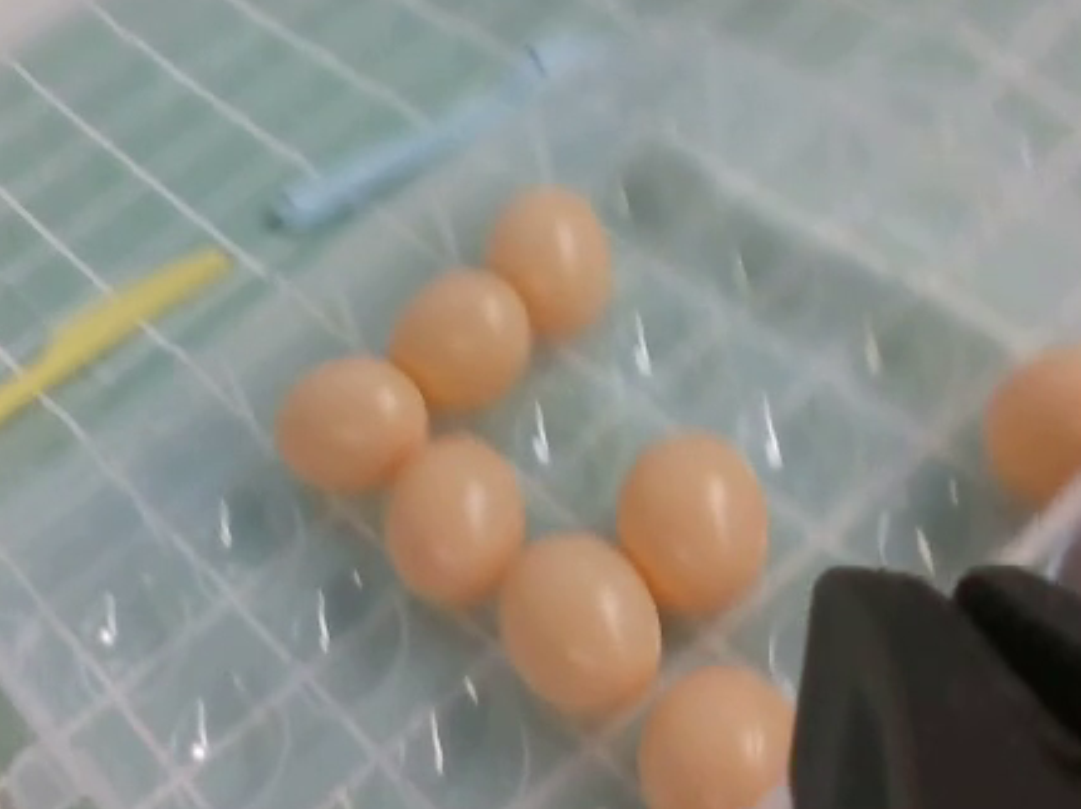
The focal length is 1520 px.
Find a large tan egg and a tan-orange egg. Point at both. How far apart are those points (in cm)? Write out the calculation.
Large tan egg: pixel (463, 337), depth ≈ 50.8 cm
Tan-orange egg: pixel (715, 744), depth ≈ 38.1 cm
Difference in the image plane ≈ 11.6 cm
Depth difference = 50.8 - 38.1 = 12.7 cm
Distance = √(difference in the image plane² + depth difference²) = √(11.6² + 12.7²) = 17.2 cm
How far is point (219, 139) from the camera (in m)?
0.686
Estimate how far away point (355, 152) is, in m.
0.656
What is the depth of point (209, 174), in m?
0.670
